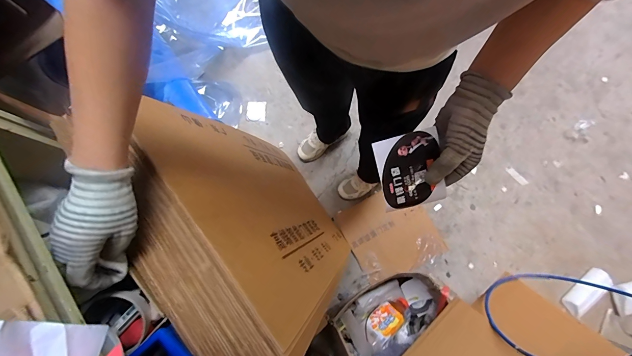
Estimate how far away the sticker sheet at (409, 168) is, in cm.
39.0
